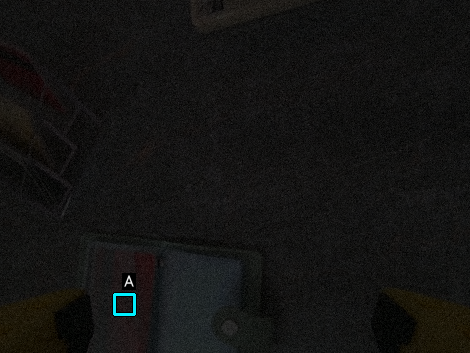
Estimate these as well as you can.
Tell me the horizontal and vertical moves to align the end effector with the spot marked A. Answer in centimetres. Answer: 8 to the left; 12 down
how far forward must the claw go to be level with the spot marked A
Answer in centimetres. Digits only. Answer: 11
